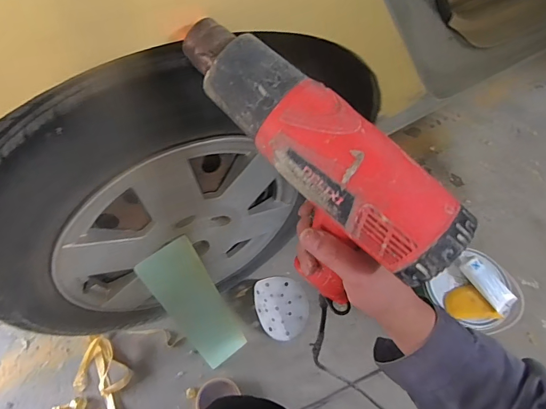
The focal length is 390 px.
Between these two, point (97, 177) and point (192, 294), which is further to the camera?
point (192, 294)

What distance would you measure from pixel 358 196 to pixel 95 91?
298mm

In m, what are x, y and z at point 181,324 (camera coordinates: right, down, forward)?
(-0.170, 0.223, 0.719)

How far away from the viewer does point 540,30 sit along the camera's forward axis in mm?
857

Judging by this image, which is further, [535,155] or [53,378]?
[535,155]

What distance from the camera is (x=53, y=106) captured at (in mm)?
388

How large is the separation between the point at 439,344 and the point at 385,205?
18.2 cm

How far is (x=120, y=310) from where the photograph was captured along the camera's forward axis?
698 millimetres

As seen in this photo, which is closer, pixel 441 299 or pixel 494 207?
pixel 441 299

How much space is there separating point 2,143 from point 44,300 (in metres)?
0.264

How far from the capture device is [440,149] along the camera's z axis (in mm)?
1101

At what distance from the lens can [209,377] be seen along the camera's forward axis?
0.823 metres

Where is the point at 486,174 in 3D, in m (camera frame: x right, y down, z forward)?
(0.568, -0.079, 1.027)

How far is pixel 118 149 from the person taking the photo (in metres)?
0.438

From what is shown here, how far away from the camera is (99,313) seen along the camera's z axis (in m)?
0.664

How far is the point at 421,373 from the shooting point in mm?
374

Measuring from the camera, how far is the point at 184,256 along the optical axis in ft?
2.118

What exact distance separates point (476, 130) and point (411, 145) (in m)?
0.189

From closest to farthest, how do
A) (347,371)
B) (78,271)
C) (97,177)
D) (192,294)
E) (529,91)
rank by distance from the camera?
(97,177)
(78,271)
(192,294)
(347,371)
(529,91)

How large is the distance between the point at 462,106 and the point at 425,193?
102.4 centimetres

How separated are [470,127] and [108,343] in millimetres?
1099

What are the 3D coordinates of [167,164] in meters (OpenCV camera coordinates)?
(-0.134, -0.050, 0.489)

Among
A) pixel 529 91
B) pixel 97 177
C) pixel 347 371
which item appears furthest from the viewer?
pixel 529 91
